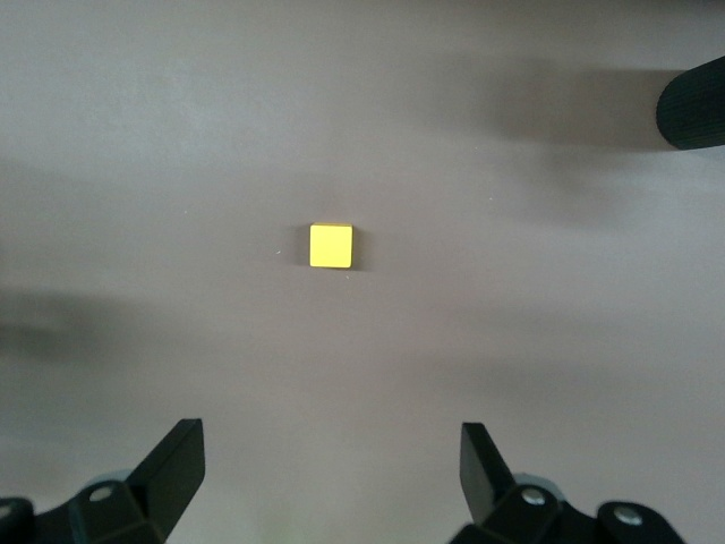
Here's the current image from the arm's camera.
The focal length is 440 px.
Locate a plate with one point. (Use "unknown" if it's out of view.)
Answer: unknown
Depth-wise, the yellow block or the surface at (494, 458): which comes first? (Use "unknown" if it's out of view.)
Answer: the surface at (494, 458)
